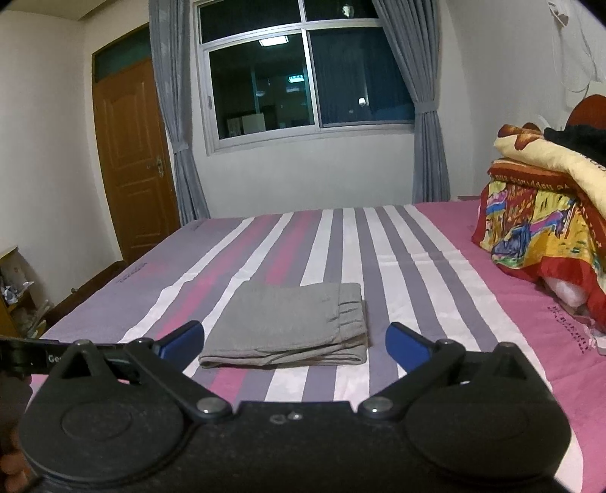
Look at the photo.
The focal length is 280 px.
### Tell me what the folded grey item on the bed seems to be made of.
It seems to be made of fabric.

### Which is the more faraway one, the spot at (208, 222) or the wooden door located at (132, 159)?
wooden door located at (132, 159)

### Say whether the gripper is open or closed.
The gripper is open.

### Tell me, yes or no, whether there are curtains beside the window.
Yes, there are.

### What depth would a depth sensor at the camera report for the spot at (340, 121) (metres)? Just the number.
1.93

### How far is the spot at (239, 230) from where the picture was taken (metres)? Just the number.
1.29

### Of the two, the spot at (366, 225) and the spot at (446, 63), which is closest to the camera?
spot at (366, 225)

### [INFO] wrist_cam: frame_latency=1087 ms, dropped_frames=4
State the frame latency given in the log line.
The frame latency is 1087 ms.

